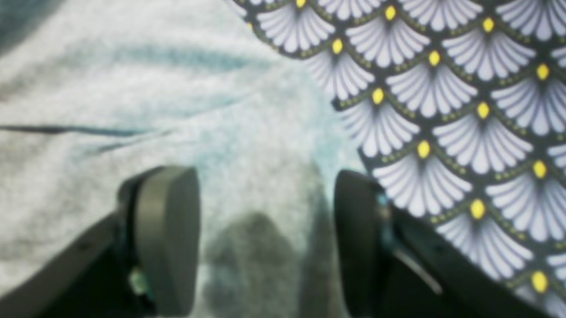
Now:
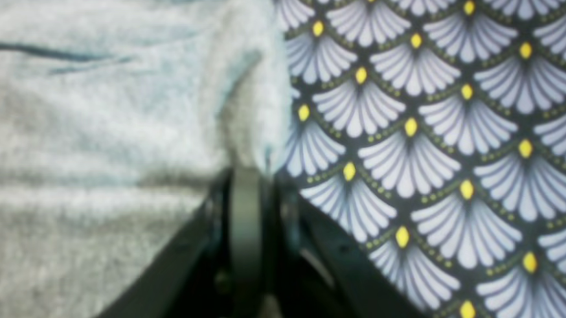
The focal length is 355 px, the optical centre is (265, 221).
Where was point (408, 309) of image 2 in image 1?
on the gripper
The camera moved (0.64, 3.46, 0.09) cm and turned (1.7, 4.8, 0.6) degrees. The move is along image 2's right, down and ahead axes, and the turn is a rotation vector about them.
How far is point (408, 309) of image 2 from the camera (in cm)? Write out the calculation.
Match in image 1: it moves with the camera, so can't triangulate
Depth by eye: about 6.5 cm
